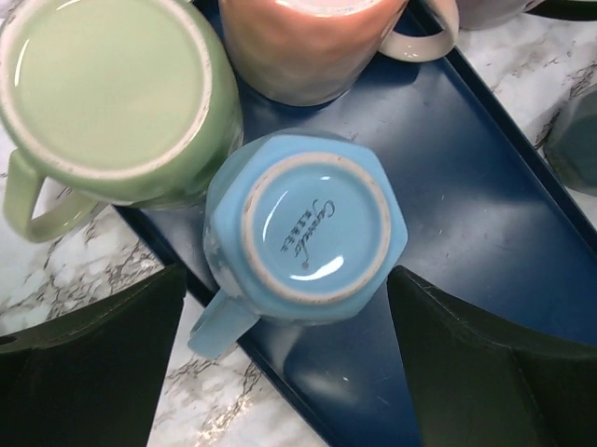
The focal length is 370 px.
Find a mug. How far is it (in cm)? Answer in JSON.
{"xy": [305, 237], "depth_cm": 11.4}
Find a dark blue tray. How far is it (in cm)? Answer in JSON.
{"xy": [500, 237], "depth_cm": 23.9}
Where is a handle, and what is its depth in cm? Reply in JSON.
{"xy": [23, 182], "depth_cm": 13.7}
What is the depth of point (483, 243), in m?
0.238
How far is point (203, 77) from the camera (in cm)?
12.8
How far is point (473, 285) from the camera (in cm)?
23.8
